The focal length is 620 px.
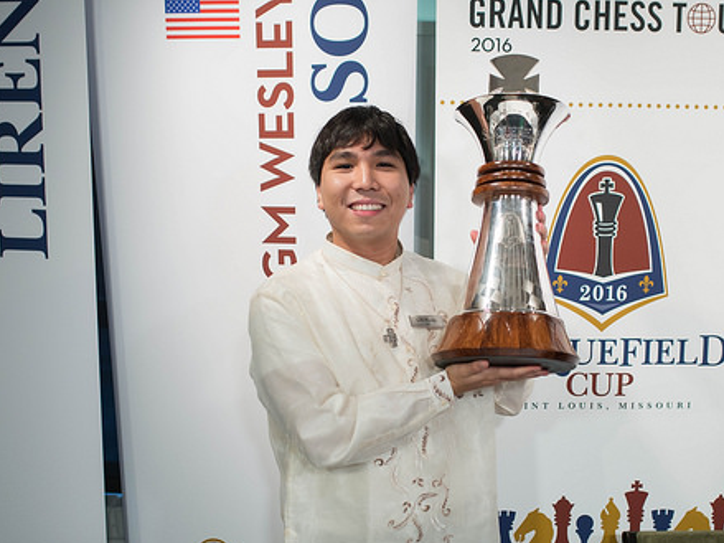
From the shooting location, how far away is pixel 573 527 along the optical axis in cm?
206

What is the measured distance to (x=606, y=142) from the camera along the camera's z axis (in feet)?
6.53

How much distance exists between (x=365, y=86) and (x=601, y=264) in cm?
98

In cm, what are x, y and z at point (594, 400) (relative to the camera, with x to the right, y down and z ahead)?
(79, 44, 204)

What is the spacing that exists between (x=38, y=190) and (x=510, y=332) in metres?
1.78

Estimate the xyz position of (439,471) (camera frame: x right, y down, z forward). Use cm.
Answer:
(17, 43, 133)

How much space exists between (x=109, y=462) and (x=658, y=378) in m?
2.20

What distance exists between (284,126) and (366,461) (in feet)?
4.02

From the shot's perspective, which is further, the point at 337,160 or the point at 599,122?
the point at 599,122

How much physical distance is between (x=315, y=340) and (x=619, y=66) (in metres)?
1.39

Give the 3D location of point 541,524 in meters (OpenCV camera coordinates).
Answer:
(0.62, 0.87, 2.07)

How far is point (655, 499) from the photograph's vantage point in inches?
80.1

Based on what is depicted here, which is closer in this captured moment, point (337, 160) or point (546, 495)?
point (337, 160)

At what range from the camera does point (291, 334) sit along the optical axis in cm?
129

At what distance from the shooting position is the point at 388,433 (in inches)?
47.6

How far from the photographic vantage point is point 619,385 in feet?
6.64

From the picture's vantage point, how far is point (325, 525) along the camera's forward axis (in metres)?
1.32

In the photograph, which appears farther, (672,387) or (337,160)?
(672,387)

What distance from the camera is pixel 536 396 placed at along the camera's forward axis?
2053 millimetres

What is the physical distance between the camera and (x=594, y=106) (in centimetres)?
198

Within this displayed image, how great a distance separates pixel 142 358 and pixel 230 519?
0.64 metres
